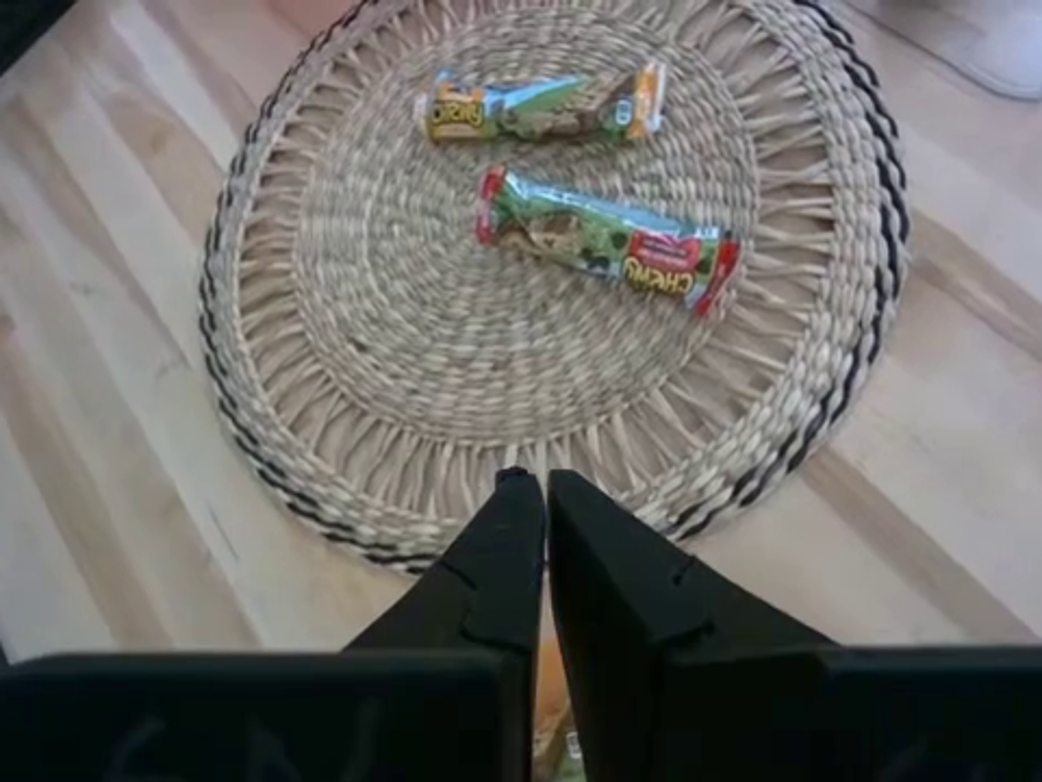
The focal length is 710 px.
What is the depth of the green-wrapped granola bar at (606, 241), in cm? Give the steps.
Actual size ~ 12.5 cm
Edge pixels: (480, 206), (729, 276)
Size in the image = sqrt((729 - 480)**2 + (276 - 206)**2) = 259 px
Distance from the camera = focal length * actual size / size in the image = 710 * 12.5 / 259 = 34.3 cm
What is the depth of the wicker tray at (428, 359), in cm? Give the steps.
Actual size ~ 36.7 cm
Edge pixels: (200, 285), (899, 285)
Size in the image = 899 - 200 = 699 px
Distance from the camera = focal length * actual size / size in the image = 710 * 36.7 / 699 = 37.3 cm
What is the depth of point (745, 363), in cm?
31.2
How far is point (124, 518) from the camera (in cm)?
39.8
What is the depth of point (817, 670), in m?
0.038
